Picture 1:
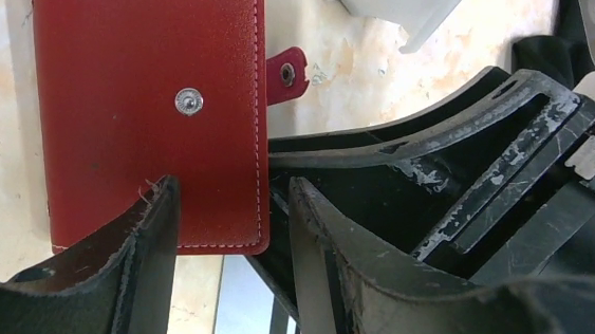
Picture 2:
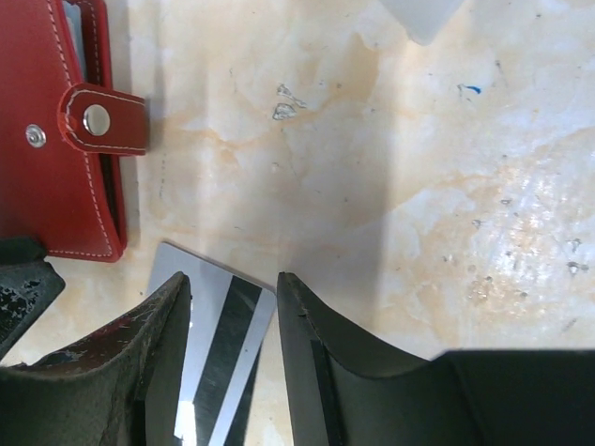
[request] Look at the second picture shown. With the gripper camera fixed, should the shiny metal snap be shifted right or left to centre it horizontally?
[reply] right
